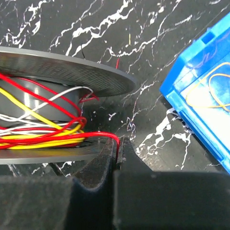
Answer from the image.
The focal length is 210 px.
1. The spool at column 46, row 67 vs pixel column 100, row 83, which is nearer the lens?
the spool at column 46, row 67
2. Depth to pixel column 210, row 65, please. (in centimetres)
approx. 27.1 centimetres
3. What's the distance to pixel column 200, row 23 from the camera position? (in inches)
approx. 11.8 inches
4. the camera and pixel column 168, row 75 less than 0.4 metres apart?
yes
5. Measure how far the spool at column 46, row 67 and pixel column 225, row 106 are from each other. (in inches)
approx. 9.5 inches
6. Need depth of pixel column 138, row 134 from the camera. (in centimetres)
approx. 32.2 centimetres
